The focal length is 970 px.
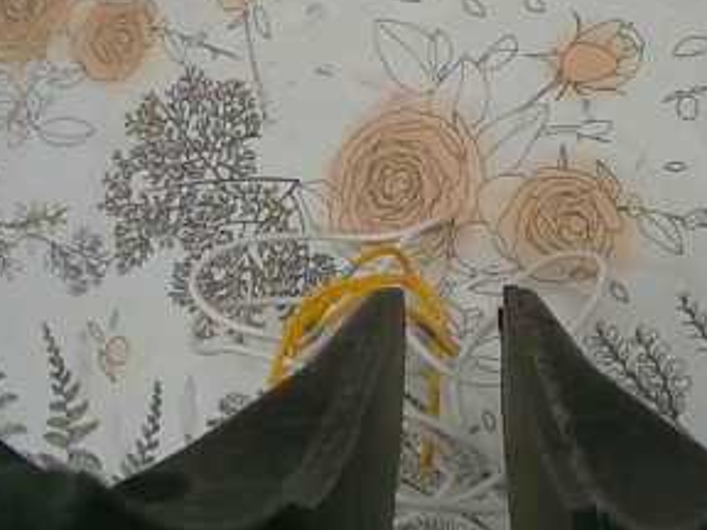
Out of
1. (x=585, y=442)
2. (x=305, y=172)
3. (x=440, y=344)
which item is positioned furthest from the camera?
(x=305, y=172)

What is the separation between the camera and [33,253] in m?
0.286

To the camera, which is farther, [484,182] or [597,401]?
[484,182]

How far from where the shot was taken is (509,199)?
0.219m

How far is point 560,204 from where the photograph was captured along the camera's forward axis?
0.213 m

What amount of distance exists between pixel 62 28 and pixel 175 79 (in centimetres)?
4.8

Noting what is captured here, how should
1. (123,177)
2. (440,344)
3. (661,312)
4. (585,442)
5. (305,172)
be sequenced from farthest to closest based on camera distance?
1. (123,177)
2. (305,172)
3. (440,344)
4. (661,312)
5. (585,442)

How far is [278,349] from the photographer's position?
0.774 feet

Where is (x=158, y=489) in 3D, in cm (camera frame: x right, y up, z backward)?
(-1.5, -1.7, -7.8)

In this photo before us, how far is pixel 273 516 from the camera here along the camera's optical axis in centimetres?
6.5

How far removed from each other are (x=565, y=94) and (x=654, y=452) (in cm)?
14.6

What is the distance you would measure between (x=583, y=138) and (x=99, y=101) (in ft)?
0.471

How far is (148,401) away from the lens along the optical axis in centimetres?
25.9

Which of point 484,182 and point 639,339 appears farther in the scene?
point 484,182

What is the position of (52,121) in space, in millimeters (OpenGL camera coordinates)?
(-87, 42, -290)

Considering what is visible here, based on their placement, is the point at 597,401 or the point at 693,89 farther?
the point at 693,89

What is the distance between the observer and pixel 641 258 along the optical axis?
7.99 inches

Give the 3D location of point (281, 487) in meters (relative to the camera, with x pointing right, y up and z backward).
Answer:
(-0.005, -0.017, -0.078)

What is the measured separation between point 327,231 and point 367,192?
0.014 meters

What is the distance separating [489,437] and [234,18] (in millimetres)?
132

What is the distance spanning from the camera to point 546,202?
0.215 m

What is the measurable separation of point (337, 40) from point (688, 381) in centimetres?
12.2

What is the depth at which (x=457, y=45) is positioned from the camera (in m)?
0.231
